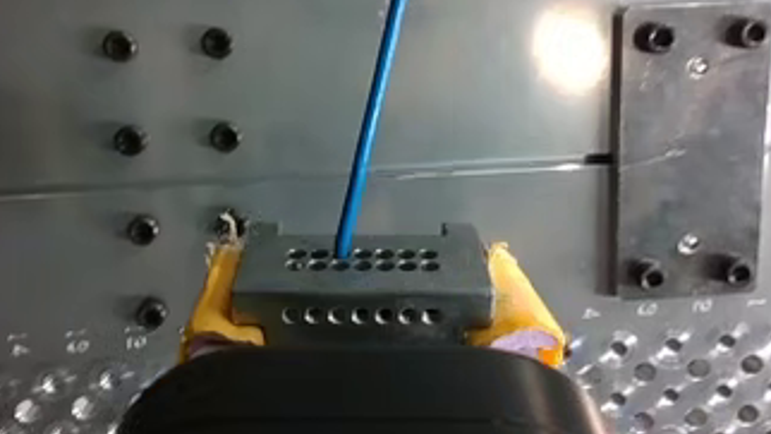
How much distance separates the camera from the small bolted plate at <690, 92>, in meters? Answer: 0.235 m
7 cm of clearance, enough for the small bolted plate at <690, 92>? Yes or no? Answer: yes
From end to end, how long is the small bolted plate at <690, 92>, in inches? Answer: 3.8 in
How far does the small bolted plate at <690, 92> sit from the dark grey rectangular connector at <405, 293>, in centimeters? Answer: 16.7 cm
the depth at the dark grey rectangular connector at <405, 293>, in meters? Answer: 0.111 m
